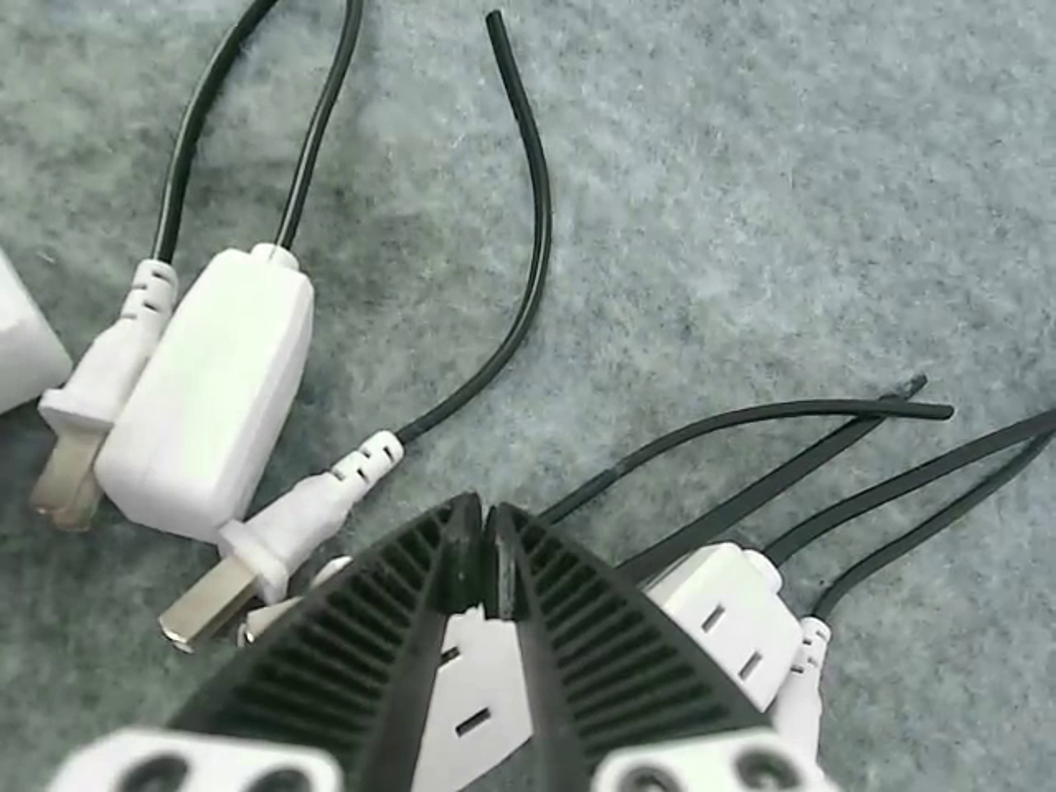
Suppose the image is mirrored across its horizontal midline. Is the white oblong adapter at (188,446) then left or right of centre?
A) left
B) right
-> A
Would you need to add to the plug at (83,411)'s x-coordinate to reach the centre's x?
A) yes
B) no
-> A
